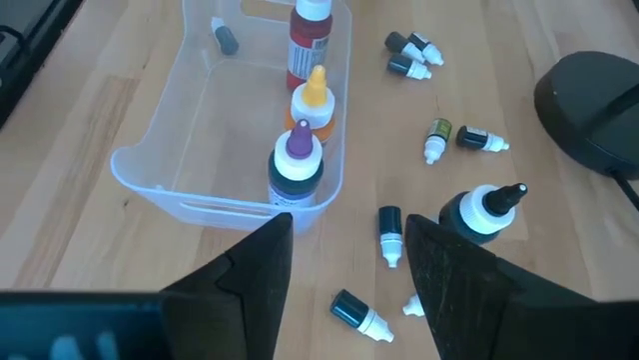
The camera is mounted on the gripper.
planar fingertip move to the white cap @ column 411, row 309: 5.9 cm to the right, then 11.8 cm down.
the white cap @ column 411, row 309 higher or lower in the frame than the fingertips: Lower.
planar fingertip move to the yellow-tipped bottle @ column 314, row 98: 1.3 cm to the left, then 3.4 cm up.
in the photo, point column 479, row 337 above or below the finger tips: Below.
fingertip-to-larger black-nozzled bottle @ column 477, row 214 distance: 11.4 cm.
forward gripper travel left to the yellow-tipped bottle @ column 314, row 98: 10.3 cm.
